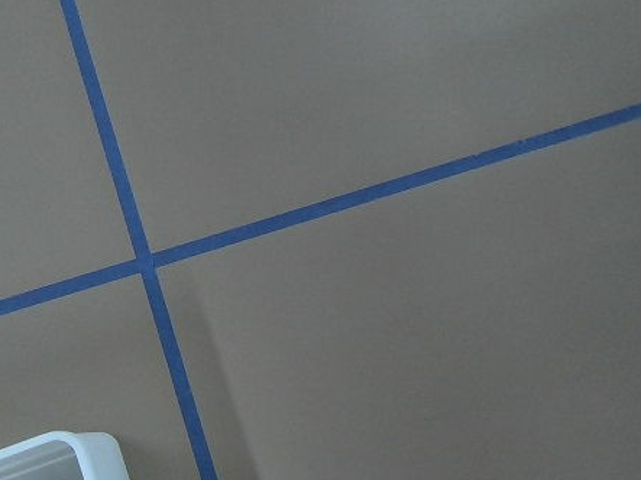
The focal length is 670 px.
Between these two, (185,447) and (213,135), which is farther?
(213,135)

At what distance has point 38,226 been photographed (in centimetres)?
44.0

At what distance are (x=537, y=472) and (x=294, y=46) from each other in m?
0.327

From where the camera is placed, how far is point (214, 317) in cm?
43.8

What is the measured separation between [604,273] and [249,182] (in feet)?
0.803

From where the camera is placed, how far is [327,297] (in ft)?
1.460

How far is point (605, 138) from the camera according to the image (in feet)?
1.563

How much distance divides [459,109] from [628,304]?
17.3cm

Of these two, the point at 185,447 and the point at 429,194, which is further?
the point at 429,194

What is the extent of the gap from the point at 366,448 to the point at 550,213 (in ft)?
0.657

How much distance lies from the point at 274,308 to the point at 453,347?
0.396 feet

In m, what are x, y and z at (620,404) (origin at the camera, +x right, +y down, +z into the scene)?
(0.195, 0.107, 0.445)

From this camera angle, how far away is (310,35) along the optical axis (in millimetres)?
476

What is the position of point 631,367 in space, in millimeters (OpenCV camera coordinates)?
(204, 84, 449)

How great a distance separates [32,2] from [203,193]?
181 millimetres

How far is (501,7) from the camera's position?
48.8cm

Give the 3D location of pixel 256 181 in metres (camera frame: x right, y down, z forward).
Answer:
(-0.043, -0.039, 0.455)

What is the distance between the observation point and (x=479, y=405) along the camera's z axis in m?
0.439

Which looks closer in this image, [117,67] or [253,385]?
[253,385]

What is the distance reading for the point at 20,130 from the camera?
45.1 centimetres

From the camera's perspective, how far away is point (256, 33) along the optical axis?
0.473 meters
